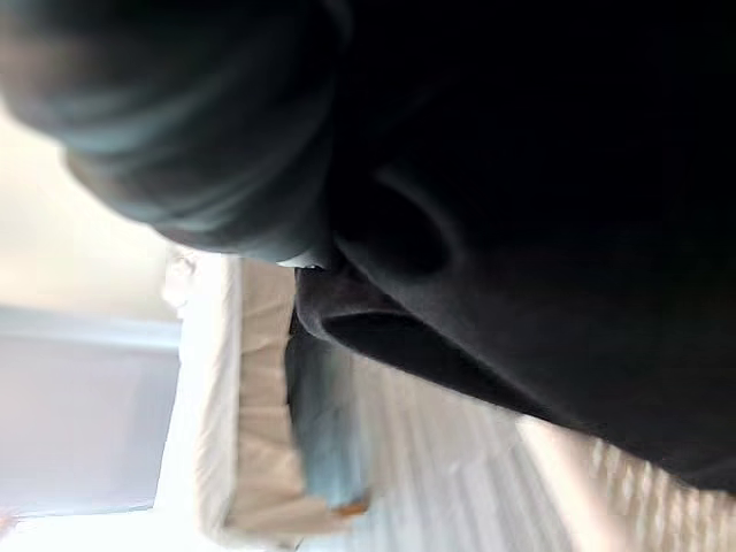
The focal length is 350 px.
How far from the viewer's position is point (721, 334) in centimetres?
7.1

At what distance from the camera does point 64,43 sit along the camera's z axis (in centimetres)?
6.4

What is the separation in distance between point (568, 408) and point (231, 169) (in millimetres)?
96

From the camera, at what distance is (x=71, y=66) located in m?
0.060

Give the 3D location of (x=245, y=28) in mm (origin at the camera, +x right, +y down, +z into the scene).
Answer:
(-17, -39, 52)

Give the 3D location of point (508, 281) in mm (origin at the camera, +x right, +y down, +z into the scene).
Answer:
(31, -2, 73)

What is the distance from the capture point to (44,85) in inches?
2.52

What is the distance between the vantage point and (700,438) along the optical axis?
80 millimetres

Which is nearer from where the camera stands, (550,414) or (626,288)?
(626,288)

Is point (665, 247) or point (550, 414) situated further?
point (550, 414)

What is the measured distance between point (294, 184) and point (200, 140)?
0.020m

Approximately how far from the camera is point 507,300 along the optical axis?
0.074 metres

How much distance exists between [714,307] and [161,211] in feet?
0.377

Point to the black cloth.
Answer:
[552, 230]

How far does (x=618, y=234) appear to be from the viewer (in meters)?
0.068

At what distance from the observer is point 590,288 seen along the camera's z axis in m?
0.070

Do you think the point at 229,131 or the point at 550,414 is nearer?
the point at 229,131
